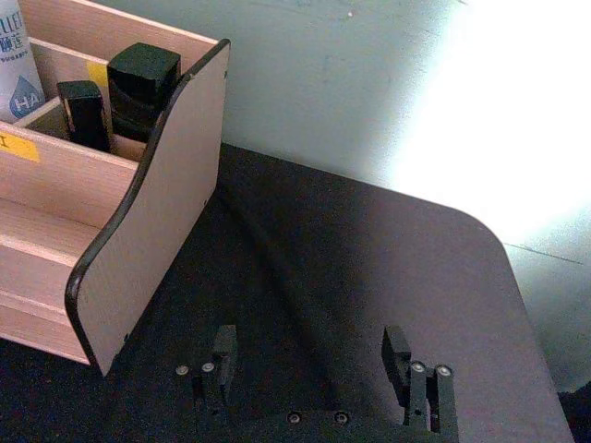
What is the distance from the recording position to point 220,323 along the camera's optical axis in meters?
0.254

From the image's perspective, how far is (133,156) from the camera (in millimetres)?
214

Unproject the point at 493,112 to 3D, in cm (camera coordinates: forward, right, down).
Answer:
(35.1, 19.5, -10.7)

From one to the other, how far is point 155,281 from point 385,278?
0.617ft

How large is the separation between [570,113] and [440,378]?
0.338 meters

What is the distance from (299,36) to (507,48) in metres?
0.181

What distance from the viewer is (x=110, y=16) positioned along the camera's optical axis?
0.822ft

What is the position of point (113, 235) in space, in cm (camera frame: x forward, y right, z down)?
(16.9, -8.4, 0.7)

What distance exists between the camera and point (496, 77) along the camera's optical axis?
1.076 ft

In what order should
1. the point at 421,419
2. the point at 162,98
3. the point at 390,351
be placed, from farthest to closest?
the point at 162,98, the point at 390,351, the point at 421,419

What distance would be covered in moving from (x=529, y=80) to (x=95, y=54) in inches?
14.48

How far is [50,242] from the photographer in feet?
0.720

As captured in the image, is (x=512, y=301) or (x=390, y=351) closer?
(x=390, y=351)

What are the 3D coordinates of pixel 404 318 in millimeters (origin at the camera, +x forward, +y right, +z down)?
(292, 90, 78)

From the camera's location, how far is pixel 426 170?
408 mm

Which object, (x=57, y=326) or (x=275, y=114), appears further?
(x=275, y=114)

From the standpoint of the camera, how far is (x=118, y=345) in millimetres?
222

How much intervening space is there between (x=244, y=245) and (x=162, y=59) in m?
0.159

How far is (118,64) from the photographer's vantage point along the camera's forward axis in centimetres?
18.0

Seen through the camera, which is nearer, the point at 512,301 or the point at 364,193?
the point at 512,301

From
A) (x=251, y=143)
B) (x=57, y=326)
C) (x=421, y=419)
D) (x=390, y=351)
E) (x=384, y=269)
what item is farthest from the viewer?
(x=251, y=143)

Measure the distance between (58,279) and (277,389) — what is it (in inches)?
5.64

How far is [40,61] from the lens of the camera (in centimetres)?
22.7
